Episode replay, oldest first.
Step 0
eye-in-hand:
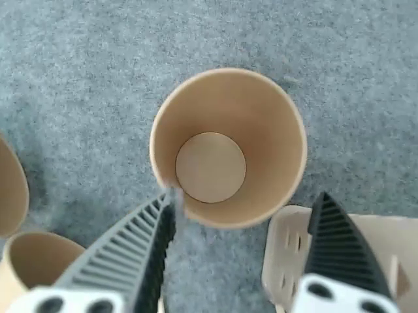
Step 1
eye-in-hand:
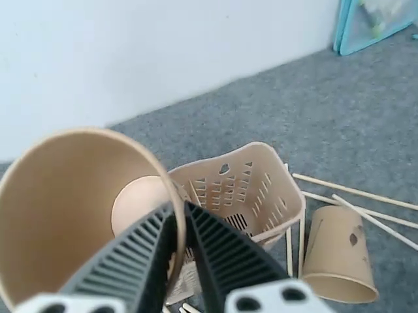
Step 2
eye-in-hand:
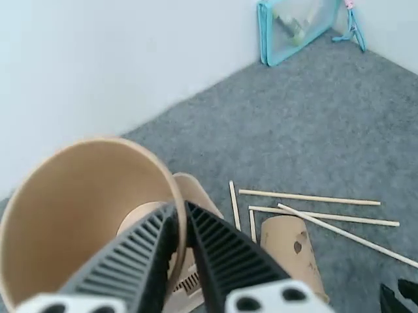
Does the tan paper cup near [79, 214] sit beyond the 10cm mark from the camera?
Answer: yes
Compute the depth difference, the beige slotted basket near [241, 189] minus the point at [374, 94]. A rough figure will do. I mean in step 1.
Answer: -10cm
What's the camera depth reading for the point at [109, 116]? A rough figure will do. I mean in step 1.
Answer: 44cm
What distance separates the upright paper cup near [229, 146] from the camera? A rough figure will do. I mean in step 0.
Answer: 22cm
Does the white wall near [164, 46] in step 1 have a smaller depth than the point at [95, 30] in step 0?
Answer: no
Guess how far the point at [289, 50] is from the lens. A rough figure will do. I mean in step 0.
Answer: 24cm
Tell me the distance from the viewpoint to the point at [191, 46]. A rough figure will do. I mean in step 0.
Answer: 24cm
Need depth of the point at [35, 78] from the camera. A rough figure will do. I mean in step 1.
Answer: 38cm
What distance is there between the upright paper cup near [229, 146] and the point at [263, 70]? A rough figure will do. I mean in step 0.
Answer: 7cm
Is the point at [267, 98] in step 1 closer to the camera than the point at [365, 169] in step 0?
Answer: no
